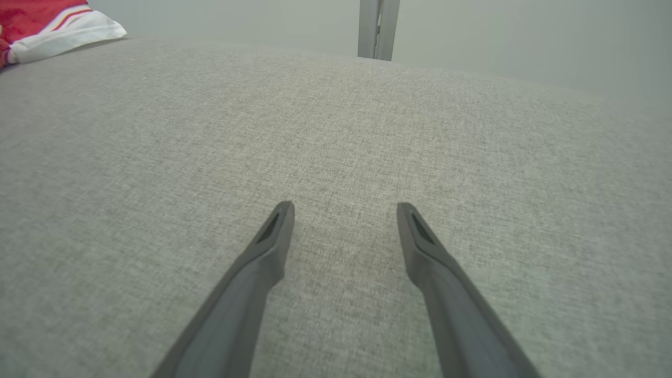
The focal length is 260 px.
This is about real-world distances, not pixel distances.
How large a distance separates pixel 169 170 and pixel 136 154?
31mm

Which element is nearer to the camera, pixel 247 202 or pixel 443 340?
pixel 443 340

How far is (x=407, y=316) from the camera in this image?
0.088 meters

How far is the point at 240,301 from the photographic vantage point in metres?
0.066

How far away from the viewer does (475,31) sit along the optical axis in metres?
0.478

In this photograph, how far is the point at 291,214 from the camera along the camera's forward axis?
0.103m

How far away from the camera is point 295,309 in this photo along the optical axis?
0.296 feet

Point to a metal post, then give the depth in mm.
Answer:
[378, 29], 532 mm

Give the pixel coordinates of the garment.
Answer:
(58, 27)

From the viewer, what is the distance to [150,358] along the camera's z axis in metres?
0.080

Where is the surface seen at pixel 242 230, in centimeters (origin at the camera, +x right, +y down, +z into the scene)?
(-4.0, 1.8, 11.2)

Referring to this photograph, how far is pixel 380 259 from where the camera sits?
102 millimetres

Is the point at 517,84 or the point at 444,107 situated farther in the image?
the point at 517,84

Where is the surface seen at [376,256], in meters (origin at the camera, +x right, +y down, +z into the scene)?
(0.016, 0.028, 0.103)

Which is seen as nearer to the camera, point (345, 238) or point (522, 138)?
point (345, 238)

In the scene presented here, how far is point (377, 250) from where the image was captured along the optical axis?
0.343 feet

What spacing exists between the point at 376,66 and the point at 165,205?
210mm

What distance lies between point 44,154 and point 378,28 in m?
0.557

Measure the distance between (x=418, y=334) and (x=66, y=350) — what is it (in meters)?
0.117
